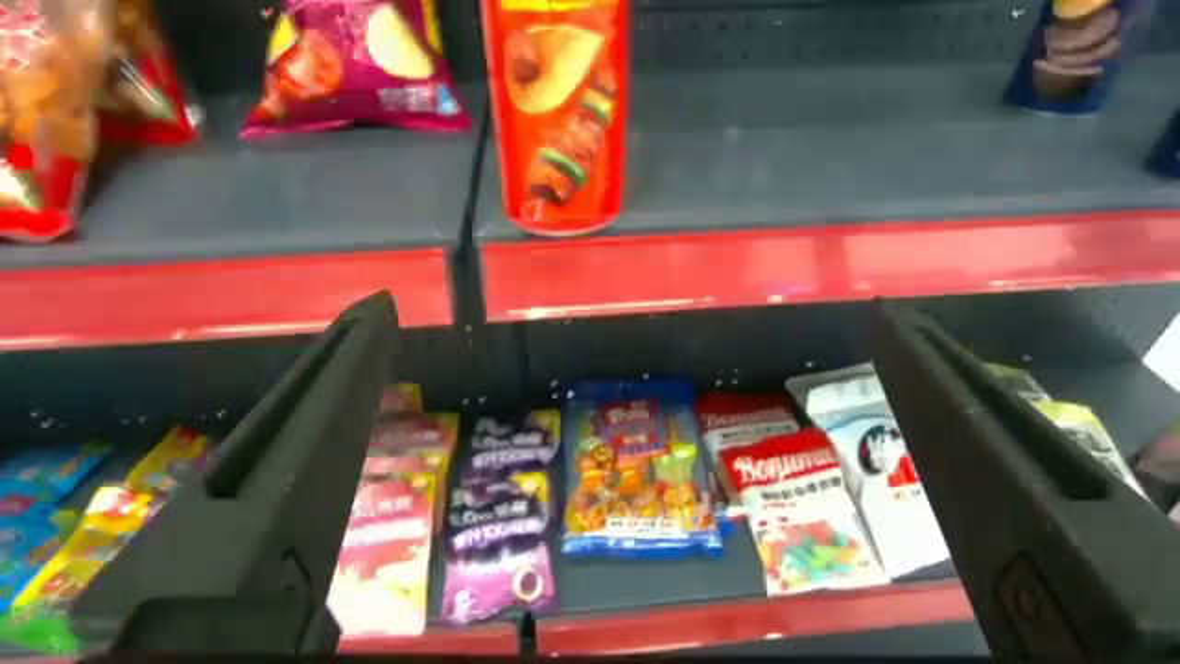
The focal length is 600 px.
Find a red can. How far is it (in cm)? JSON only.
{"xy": [554, 111], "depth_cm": 27.3}
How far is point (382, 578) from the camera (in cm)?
58.3
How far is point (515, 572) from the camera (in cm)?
58.8
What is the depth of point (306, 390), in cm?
9.7
